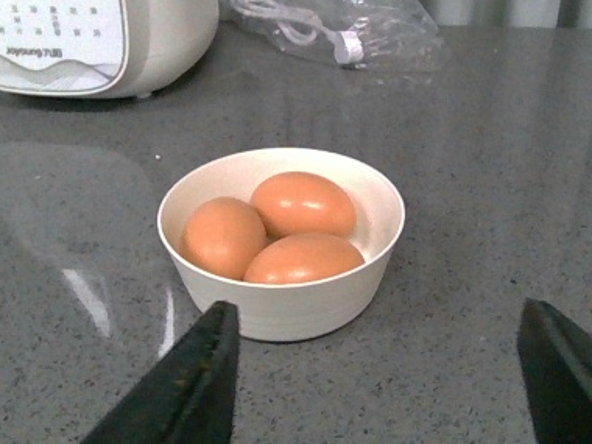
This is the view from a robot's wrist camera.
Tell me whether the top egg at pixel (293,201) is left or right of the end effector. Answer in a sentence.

For the top egg at pixel (293,201), it's left.

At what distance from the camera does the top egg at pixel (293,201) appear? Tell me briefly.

Looks like 32.2 cm.

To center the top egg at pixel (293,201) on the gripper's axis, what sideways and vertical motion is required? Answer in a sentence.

It's 2.1 cm to the left and 10.2 cm down.

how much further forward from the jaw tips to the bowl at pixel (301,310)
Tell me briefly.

12.6 cm along the approach axis.

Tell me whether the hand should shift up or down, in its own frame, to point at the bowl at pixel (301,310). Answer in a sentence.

To aim directly at the bowl at pixel (301,310), the end effector must shift, in its own frame, down.

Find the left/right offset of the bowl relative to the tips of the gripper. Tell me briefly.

From here, 1.5 cm to the left.

